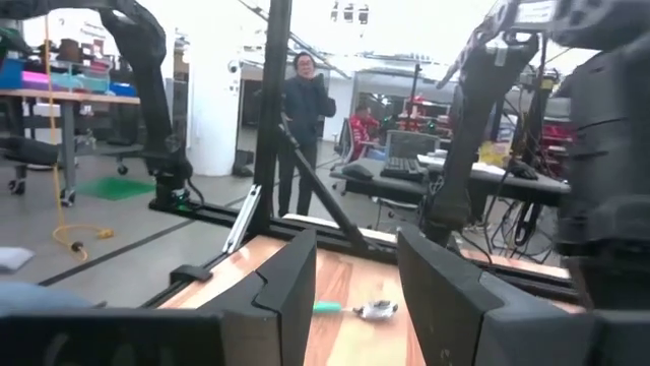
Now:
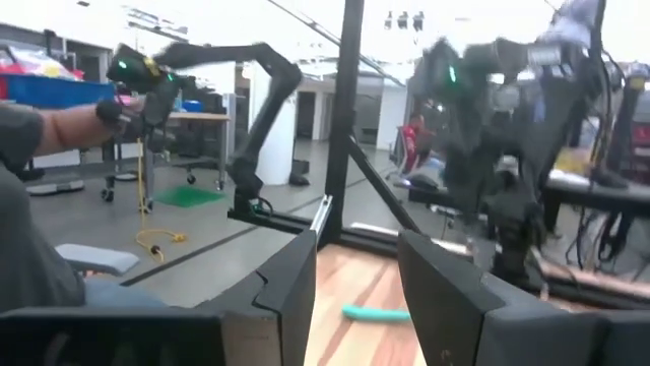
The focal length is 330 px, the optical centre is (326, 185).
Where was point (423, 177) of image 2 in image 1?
[359, 168]
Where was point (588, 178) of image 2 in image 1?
[505, 170]
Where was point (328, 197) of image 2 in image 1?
[256, 187]
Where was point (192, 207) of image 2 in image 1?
[122, 200]
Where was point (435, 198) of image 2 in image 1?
[371, 189]
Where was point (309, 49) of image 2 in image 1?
[254, 35]
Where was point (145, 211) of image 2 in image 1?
[65, 205]
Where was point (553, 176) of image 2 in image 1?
[474, 168]
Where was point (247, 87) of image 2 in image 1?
[186, 72]
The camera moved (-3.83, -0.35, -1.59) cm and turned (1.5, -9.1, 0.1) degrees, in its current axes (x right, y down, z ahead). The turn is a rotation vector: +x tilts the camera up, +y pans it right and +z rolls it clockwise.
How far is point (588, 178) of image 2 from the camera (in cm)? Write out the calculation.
In image 1: (505, 170)
Lens distortion: small
With the camera's turn undone = (505, 170) rotated by (-1.5, 9.1, -0.1) degrees = (580, 177)
Disparity in x = 580 − 588 = -8 px, too small to triangulate
Estimated depth ≈ 109.6 cm
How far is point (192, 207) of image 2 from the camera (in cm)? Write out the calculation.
In image 1: (122, 200)
Lens distortion: small
With the camera's turn undone = (122, 200) rotated by (-1.5, 9.1, -0.1) degrees = (188, 207)
Disparity in x = 188 − 192 = -4 px, too small to triangulate
Estimated depth ≈ 360.0 cm
